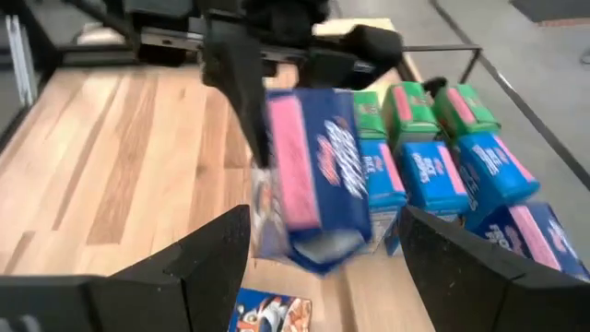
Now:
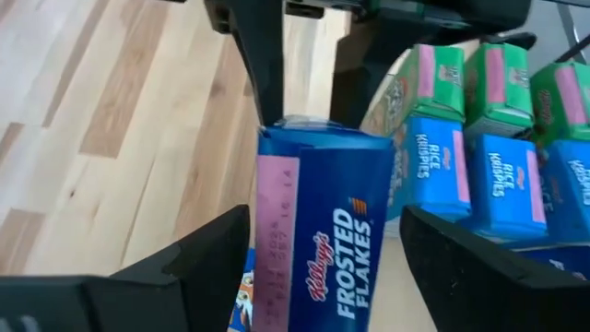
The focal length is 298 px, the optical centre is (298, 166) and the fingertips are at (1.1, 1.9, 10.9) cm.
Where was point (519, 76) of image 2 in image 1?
[419, 100]
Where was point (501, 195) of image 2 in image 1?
[428, 181]
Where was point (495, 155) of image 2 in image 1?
[415, 154]
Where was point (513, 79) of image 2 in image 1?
[416, 103]
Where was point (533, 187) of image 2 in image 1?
[450, 170]
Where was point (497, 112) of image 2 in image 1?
[410, 127]
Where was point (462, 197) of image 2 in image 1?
[397, 188]
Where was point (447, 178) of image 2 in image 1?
[382, 177]
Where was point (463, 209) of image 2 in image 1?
[401, 197]
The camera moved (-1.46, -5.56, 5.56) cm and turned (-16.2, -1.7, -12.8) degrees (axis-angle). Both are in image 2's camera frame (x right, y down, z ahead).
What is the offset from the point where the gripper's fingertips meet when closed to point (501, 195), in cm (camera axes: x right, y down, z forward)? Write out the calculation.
Same point in image 1: (428, 181)
Lens distortion: small
With the camera's turn undone = (428, 181) rotated by (16.2, 1.7, 12.8) degrees = (443, 127)
Disparity in y = 127 - 195 = -68 px
Pixels from centre = 127 - 166 = -39 px
Depth = (focal length * move down - pixels from centre * move ahead) / disparity = (298 * (-5.56) - (-39) * 5.56) / (-68) = (-1656.88 - (-216.84)) / (-68) = -1440.04 / (-68) = 21.2 cm
Right of the camera ~ 14.6 cm
Down from the camera ~ 2.1 cm
Offset = (right, down, depth) - fingertips = (14.6, 2.1, 21.2) - (1.1, 1.9, 10.9) = (13.5, 0.2, 10.3) cm
Between the fingers? no
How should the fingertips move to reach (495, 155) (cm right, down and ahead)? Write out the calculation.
Same point in image 1: (415, 154)
Lens distortion: small
With the camera's turn undone = (415, 154) rotated by (16.2, 1.7, 12.8) degrees = (440, 96)
Disparity in y = 96 - 155 = -59 px
Pixels from centre = 96 - 166 = -70 px
Depth = (focal length * move down - pixels from centre * move ahead) / disparity = (298 * (-5.56) - (-70) * 5.56) / (-59) = (-1656.88 - (-389.2)) / (-59) = -1267.68 / (-59) = 21.5 cm
Right of the camera ~ 14.4 cm
Down from the camera ~ -0.8 cm
Offset = (right, down, depth) - fingertips = (14.4, -0.8, 21.5) - (1.1, 1.9, 10.9) = (13.3, -2.7, 10.6) cm
Between the fingers? no
